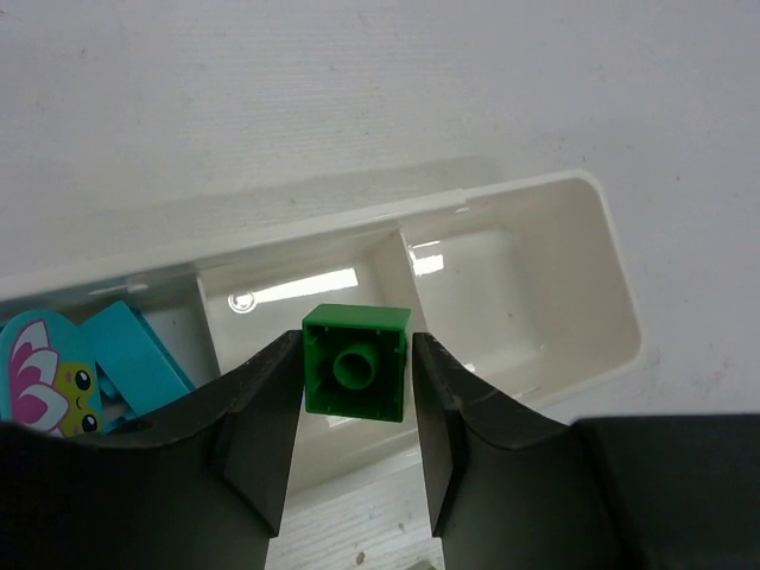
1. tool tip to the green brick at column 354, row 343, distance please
0.8 centimetres
